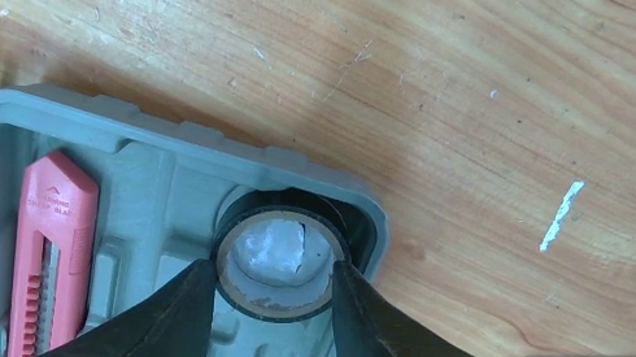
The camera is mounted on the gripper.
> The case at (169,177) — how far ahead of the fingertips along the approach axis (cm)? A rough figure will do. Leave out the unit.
3
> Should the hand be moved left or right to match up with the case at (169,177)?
left
